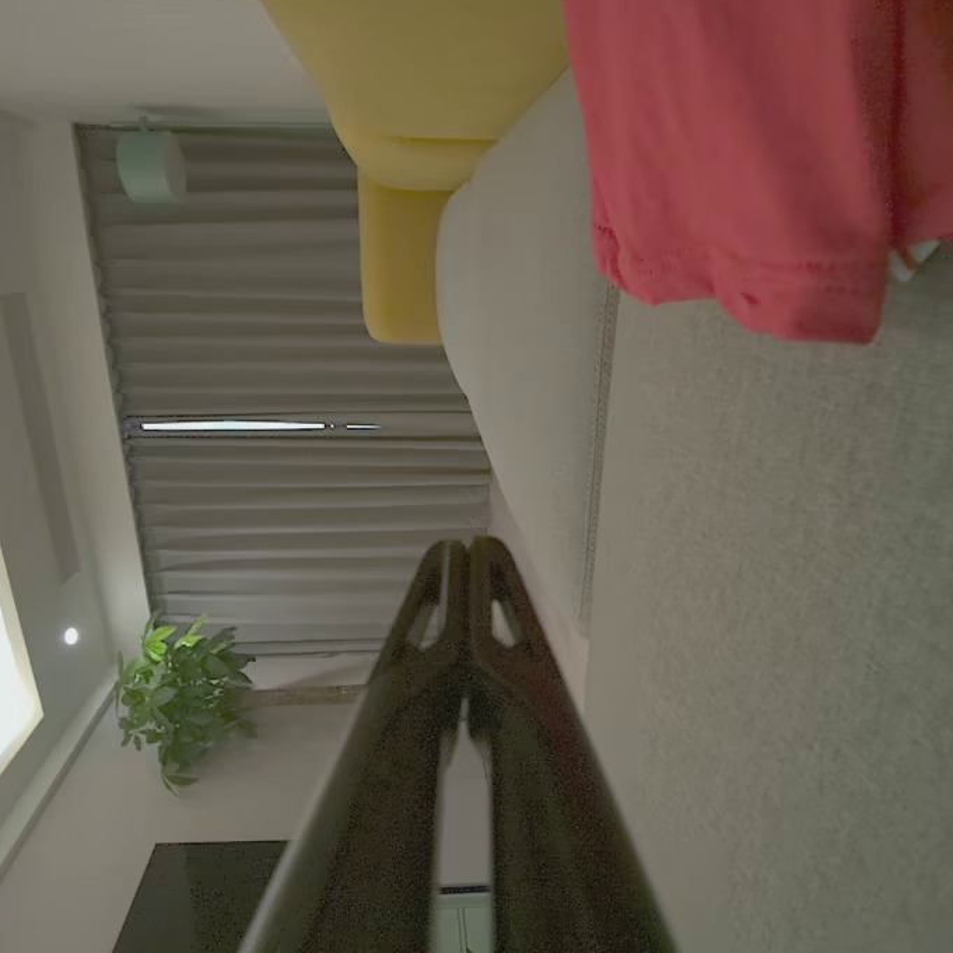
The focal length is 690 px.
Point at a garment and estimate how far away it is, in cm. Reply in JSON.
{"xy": [785, 115], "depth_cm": 14.0}
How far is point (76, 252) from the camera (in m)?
3.325
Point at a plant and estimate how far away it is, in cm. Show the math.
Location: (182, 682)
Opposite edges: (123, 740), (237, 652)
Size in pixels = √((237 - 123)² + (740 - 652)²) = 144 px
True size ≈ 75.4 cm
Depth = focal length × true size / size in pixels = 690 × 75.4 / 144 = 361.3 cm
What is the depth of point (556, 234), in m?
0.610
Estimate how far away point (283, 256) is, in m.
3.490
